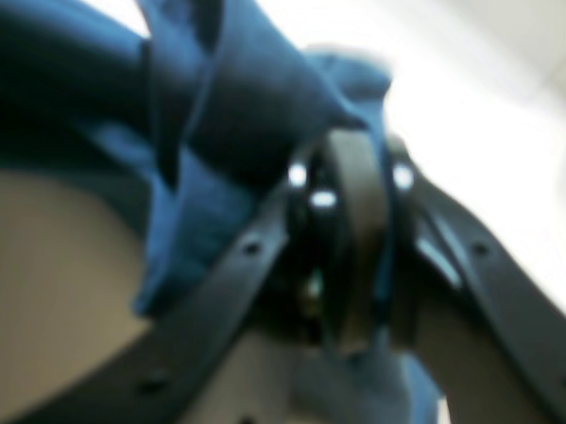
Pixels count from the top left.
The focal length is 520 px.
Query: Work out whether the spot at 34,256 or the spot at 564,195 is the more distant one.
a) the spot at 564,195
b) the spot at 34,256
Result: a)
Query: The spot at 343,9 — depth?
a) 4.8in
b) 10.1in
c) 21.0in
Result: c)
Query: The spot at 304,3 — depth?
a) 12.1in
b) 7.2in
c) 20.5in
Result: c)
Query: Estimate depth: the spot at 564,270.
a) 19.0in
b) 35.9in
Result: a)
Query: Where along the depth axis is the spot at 437,20, counting from the camera?
a) 11.6in
b) 22.6in
c) 6.0in
d) 43.8in
Result: b)
